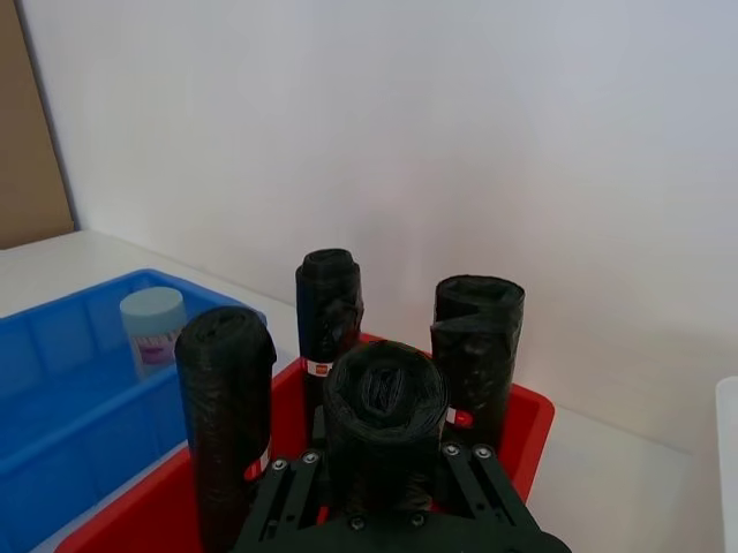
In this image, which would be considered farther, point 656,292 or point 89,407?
point 89,407

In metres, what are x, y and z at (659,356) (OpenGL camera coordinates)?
(0.223, -0.061, -0.345)

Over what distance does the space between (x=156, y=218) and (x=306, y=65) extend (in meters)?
0.342

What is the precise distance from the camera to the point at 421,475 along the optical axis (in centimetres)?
13.4

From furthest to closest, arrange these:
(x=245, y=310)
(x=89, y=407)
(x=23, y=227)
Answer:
(x=23, y=227) → (x=89, y=407) → (x=245, y=310)

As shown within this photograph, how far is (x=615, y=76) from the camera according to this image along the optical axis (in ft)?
0.979

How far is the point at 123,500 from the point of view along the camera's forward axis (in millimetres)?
225

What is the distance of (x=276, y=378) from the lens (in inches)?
12.59

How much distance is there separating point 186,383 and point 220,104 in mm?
393

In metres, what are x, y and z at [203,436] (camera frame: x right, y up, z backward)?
(-0.074, -0.072, -0.205)

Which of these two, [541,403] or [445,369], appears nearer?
[445,369]

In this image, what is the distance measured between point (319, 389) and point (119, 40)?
51.4cm

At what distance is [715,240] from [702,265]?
0.062 ft

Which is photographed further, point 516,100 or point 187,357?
point 516,100

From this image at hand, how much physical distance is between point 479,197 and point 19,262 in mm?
632

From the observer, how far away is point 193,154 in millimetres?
550

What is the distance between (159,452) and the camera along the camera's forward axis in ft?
1.087

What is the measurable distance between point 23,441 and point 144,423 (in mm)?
122

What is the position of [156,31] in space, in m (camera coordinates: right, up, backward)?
(-0.239, 0.279, -0.510)

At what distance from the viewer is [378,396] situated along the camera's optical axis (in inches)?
5.53

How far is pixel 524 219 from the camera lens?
0.365 m

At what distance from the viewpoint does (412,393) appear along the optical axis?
0.141 m

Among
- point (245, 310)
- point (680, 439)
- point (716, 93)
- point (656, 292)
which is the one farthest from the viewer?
point (680, 439)
